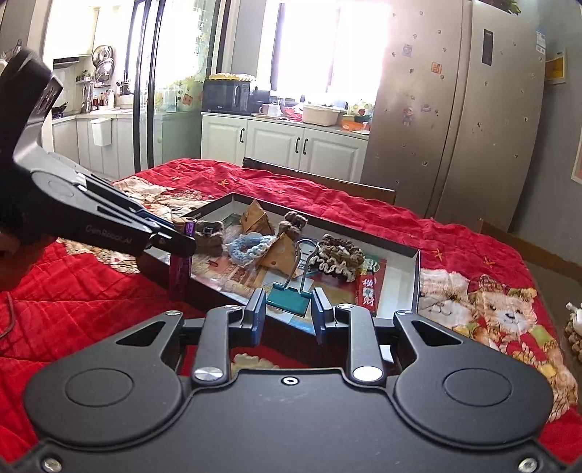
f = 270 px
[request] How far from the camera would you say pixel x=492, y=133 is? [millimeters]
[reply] 1016 mm.
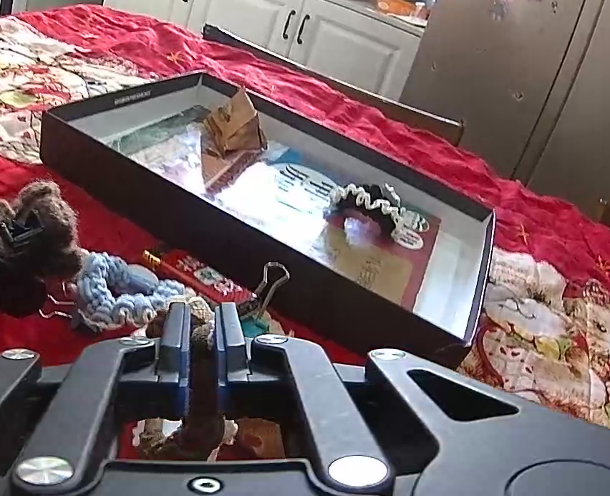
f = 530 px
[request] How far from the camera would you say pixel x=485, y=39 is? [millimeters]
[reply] 1340 mm.
